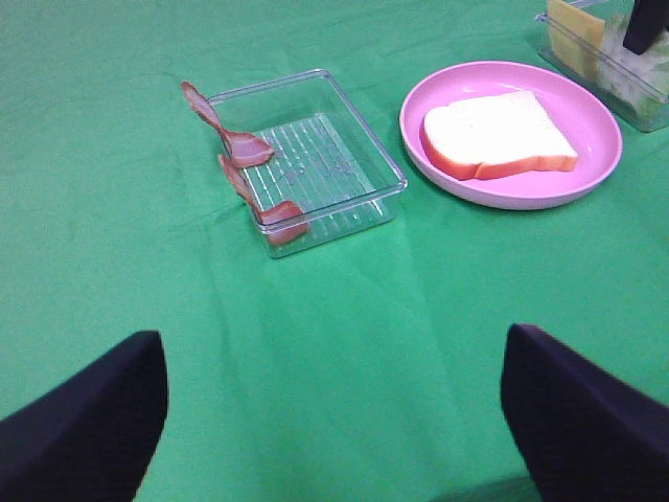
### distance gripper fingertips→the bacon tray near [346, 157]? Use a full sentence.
The gap from the gripper tips to the bacon tray near [346, 157] is around 41.8 cm.

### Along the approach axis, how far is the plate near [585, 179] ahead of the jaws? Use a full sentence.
Moving straight along its axis, the tool tip reaches the level of the plate near [585, 179] after 36.6 cm.

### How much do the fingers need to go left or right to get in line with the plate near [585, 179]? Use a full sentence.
Seen from the wrist camera, the plate near [585, 179] is offset from the fingertips by 24.2 cm to the right.

